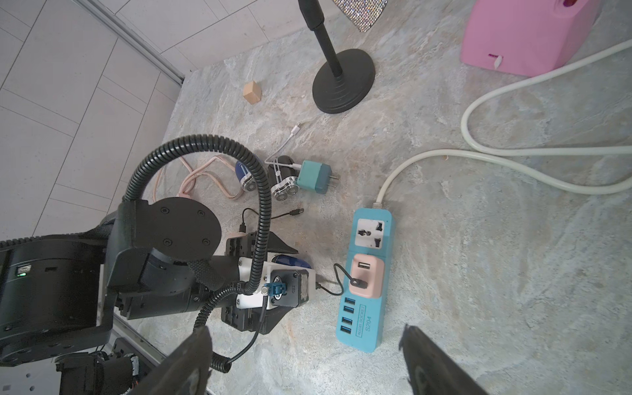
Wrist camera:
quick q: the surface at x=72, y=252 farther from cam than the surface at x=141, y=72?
nope

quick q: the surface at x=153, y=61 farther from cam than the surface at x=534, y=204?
yep

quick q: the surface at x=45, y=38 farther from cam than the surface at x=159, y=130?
nope

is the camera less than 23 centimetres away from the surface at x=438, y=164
nope

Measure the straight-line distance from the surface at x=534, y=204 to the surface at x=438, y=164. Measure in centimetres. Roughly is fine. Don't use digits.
ten centimetres

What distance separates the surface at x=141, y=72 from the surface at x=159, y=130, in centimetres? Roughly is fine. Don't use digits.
seventeen centimetres

